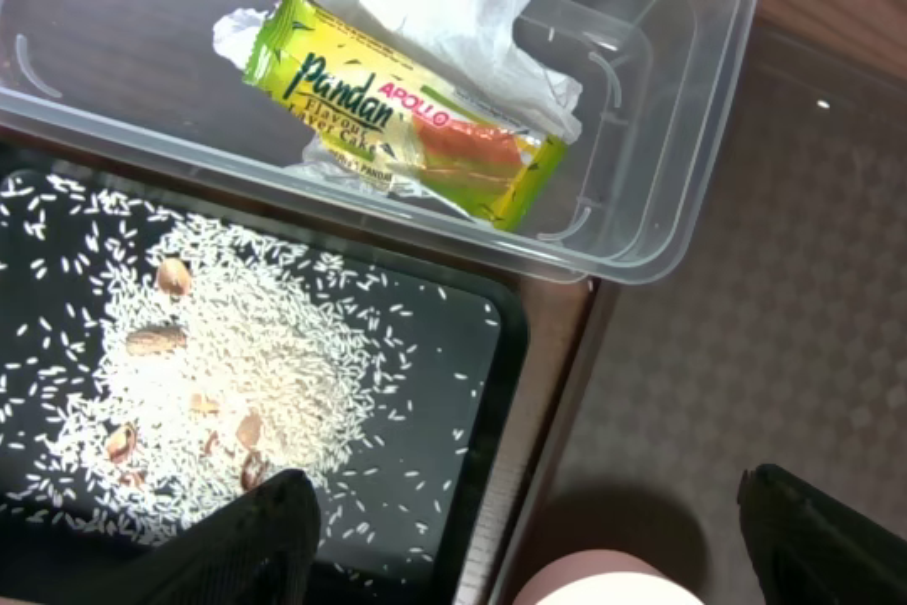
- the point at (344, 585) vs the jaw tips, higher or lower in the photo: lower
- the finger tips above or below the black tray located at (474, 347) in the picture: below
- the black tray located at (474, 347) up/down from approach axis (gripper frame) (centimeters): down by 8
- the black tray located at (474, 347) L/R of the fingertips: left
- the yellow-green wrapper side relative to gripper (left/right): left
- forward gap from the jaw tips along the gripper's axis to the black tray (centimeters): 18
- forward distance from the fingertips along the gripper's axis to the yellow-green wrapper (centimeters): 19
